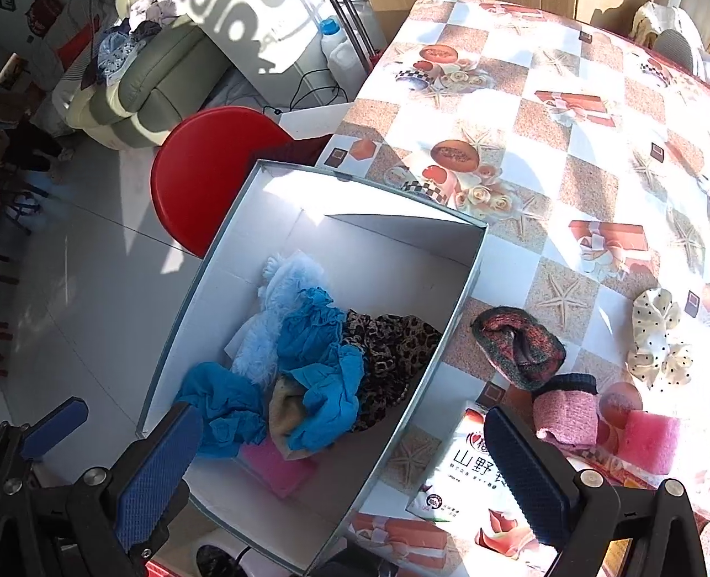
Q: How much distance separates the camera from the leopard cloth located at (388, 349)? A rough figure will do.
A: Roughly 27 centimetres.
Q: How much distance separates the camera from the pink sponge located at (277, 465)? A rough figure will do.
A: Roughly 29 centimetres.
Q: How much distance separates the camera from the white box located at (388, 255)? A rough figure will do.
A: Roughly 33 centimetres.
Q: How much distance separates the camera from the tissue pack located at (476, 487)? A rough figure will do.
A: Roughly 20 centimetres.
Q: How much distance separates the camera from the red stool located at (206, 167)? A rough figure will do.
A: Roughly 58 centimetres.
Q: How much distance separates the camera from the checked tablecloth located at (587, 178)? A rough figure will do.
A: Roughly 28 centimetres.
